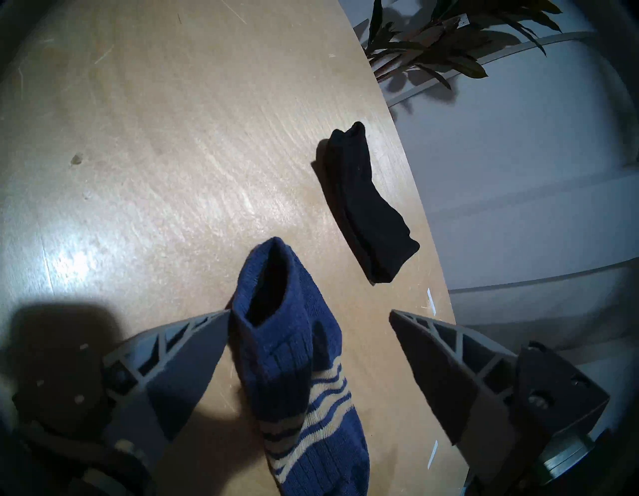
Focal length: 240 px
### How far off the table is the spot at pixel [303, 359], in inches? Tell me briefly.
It's 0.8 inches up.

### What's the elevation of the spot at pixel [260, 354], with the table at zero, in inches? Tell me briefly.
Its height is 0.7 inches.

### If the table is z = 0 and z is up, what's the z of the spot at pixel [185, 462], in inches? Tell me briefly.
It's 0.0 inches up.

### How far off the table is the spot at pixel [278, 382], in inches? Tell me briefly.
It's 0.6 inches up.

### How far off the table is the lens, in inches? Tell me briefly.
It's 4.5 inches up.

